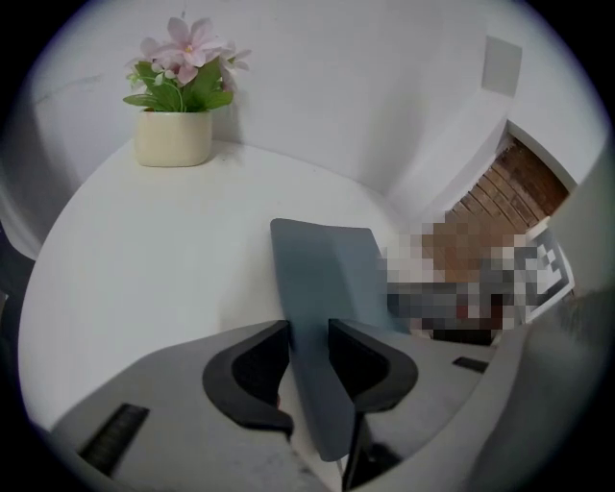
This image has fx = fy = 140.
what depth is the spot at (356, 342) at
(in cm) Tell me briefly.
The spot at (356, 342) has a depth from the camera of 7.1cm.
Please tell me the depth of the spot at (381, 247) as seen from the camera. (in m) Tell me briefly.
The estimated depth of the spot at (381, 247) from the camera is 0.267m.
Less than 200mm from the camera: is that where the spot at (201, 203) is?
Yep.
